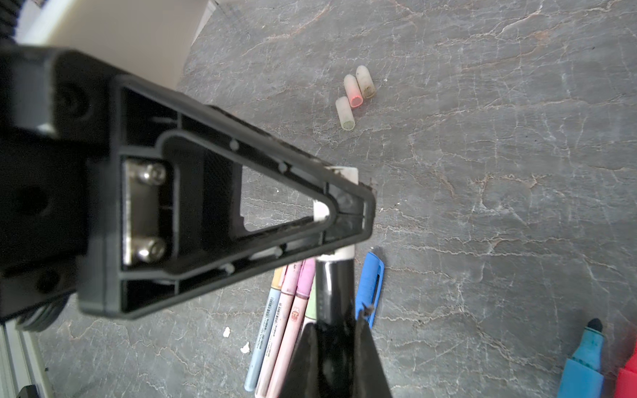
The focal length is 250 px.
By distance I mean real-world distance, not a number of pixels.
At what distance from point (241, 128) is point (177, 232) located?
0.03m

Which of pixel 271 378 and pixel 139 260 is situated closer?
pixel 139 260

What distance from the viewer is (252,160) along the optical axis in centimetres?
7.5

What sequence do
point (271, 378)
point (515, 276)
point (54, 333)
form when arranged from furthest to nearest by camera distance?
point (54, 333) → point (271, 378) → point (515, 276)

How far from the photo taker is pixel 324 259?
3.37 inches

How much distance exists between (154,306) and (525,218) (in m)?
0.22

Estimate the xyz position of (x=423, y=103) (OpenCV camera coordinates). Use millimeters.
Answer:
(109, -92, 249)

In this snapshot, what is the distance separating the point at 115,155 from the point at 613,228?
25.8 cm

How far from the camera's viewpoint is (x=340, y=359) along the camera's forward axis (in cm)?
8.1

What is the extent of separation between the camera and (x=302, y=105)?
0.34 meters

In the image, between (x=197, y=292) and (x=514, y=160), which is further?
(x=514, y=160)

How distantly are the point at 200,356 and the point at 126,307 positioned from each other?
241mm

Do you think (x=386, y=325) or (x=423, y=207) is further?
(x=423, y=207)

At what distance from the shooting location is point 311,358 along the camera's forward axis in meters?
0.08

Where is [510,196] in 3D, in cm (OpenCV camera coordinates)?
(14.9, -0.2, 18.3)

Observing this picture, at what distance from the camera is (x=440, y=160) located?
21.9 cm

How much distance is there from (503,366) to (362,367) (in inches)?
5.57

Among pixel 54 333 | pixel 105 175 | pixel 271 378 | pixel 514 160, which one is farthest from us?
pixel 54 333

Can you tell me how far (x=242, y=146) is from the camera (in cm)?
7.6

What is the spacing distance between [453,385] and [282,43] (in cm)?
46.6

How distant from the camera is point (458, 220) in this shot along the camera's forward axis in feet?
0.64

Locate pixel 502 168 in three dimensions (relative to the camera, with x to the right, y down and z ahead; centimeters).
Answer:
(14.9, -2.3, 19.2)

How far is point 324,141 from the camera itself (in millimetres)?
294
